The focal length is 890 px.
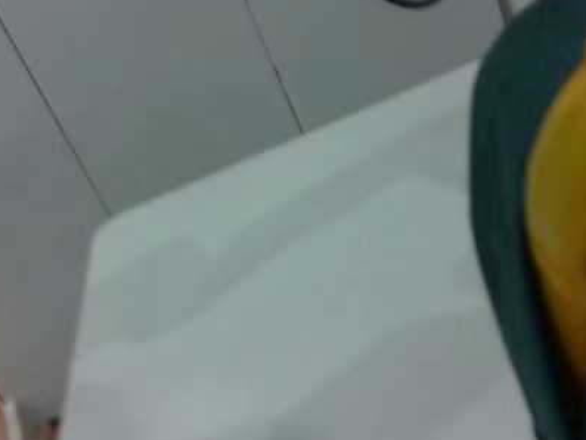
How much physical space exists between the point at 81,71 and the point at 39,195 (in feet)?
0.797

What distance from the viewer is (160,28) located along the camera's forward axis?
140.7cm

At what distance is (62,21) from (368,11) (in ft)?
1.566

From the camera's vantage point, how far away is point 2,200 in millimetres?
1537

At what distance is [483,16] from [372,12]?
177mm

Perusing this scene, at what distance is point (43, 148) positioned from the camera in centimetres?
149.3

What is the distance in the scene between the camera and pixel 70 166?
1.512m

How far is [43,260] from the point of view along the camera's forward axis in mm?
1605

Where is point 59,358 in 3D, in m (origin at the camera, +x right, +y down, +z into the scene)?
(-0.452, 0.268, 1.728)

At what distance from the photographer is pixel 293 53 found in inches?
56.74

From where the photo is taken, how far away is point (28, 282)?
64.15 inches

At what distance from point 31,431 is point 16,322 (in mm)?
259

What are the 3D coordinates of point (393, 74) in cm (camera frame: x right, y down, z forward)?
(16.4, -23.8, 146.8)

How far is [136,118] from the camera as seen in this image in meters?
1.477

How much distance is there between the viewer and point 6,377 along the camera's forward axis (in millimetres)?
1751

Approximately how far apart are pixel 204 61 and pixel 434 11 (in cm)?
37.3

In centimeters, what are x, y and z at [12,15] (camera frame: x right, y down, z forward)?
(-43.3, -31.6, 138.2)

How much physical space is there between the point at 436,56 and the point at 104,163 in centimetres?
58.0
